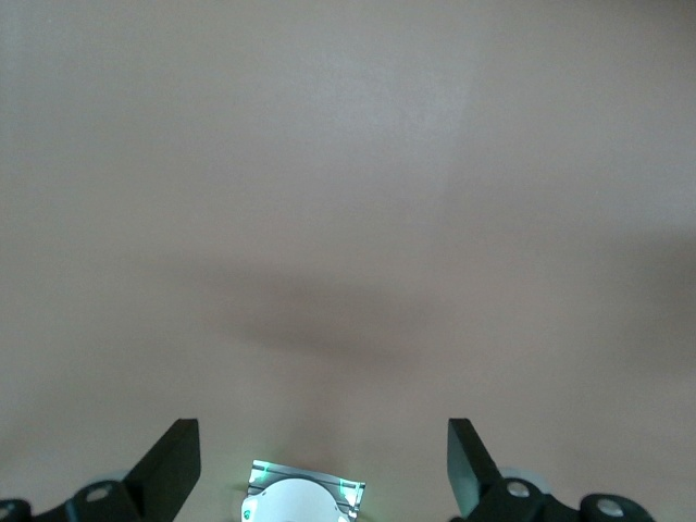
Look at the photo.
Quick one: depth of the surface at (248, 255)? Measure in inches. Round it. 25
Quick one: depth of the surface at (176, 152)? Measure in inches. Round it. 24
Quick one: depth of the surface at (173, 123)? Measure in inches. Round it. 23
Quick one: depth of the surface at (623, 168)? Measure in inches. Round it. 24
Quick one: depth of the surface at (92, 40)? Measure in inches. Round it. 22
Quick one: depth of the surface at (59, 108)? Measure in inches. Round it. 23
